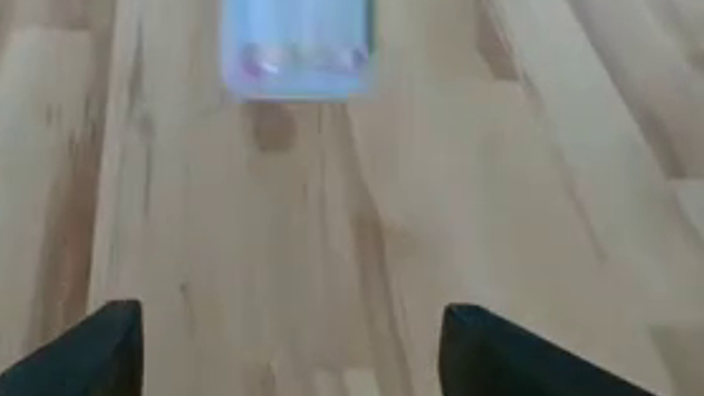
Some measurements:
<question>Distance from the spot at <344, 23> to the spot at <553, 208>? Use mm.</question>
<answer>171mm.</answer>
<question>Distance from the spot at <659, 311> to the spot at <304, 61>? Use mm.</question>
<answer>180mm.</answer>
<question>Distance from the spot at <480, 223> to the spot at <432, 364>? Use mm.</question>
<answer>67mm.</answer>
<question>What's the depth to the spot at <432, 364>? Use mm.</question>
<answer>259mm.</answer>
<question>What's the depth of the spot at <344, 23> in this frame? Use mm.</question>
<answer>172mm.</answer>
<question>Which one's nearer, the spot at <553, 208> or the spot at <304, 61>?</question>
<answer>The spot at <304, 61>.</answer>
